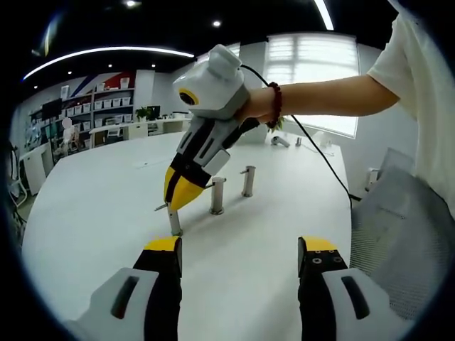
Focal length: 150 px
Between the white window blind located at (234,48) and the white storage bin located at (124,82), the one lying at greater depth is the white storage bin.
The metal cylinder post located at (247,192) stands 63 mm high.
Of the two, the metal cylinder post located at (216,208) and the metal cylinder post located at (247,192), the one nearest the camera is the metal cylinder post located at (216,208).
